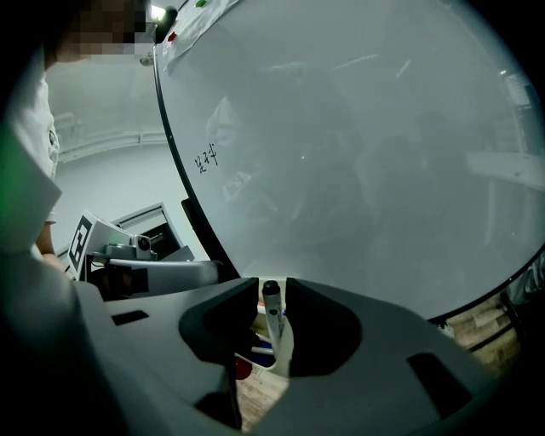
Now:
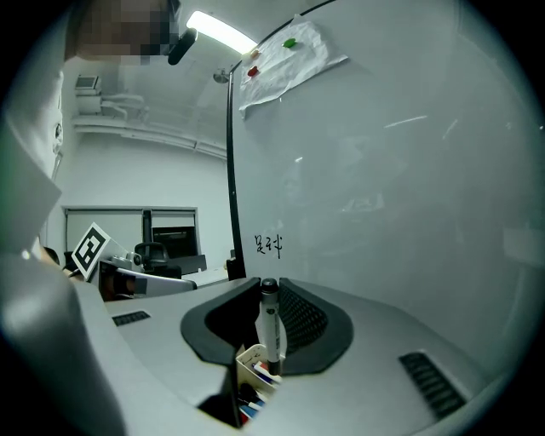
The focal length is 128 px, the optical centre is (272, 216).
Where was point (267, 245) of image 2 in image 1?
[205, 160]
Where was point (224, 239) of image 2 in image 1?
hidden
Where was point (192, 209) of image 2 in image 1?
[158, 206]
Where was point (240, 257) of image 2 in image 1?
[191, 192]
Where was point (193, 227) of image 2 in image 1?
[166, 223]
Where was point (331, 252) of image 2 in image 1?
[254, 126]
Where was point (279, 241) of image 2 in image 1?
[212, 148]
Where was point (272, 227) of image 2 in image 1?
[204, 141]
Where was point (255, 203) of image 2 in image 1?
[188, 130]
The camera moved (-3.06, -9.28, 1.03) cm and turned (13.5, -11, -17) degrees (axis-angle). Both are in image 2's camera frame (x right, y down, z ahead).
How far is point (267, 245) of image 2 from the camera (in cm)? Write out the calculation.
In image 1: (205, 160)
Lens distortion: too large to triangulate
Estimated depth: about 16.9 cm
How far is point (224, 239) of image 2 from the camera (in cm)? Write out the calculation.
In image 1: hidden, so can't triangulate
Estimated depth: about 229.8 cm
